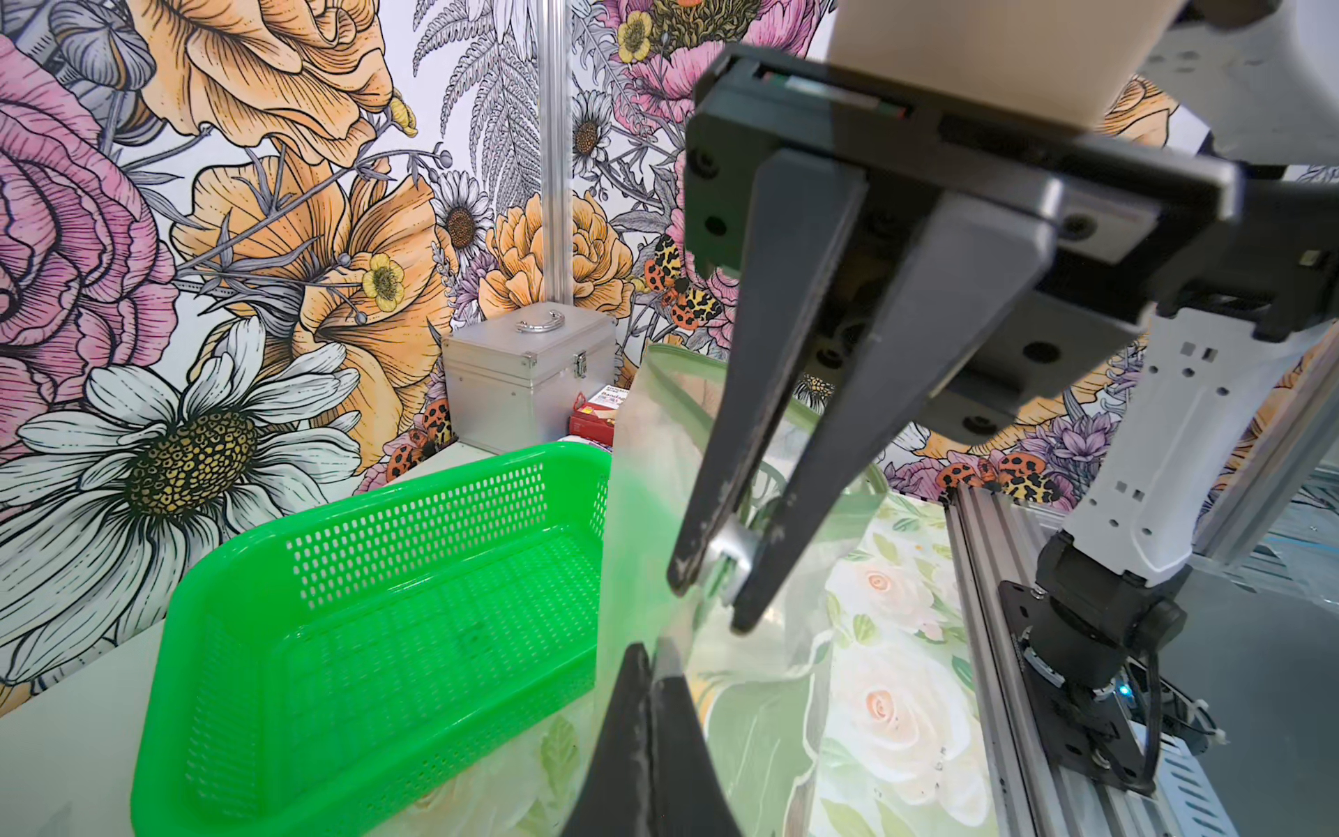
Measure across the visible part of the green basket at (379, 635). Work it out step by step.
Real span ≈ 24.6 cm
Edges: (329, 504), (419, 797)
Span in pixels = √((419 − 329)² + (797 − 504)²) = 307 px
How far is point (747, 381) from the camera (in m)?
0.096
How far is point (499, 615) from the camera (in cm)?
46.5
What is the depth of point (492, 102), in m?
0.685
